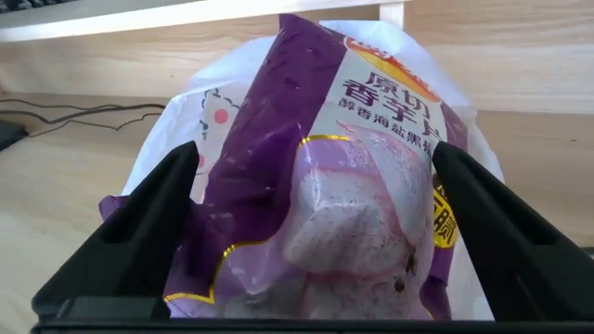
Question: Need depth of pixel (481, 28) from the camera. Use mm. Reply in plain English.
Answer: From the lens, pixel (481, 28) is about 328 millimeters away.

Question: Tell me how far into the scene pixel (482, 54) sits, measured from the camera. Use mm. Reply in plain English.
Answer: Seen from the camera, pixel (482, 54) lies at a depth of 340 millimeters.

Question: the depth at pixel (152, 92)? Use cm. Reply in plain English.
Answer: Looking through the camera, pixel (152, 92) is about 61.3 centimeters away.

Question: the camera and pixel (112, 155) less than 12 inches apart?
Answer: Nope

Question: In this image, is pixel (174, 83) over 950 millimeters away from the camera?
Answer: Nope

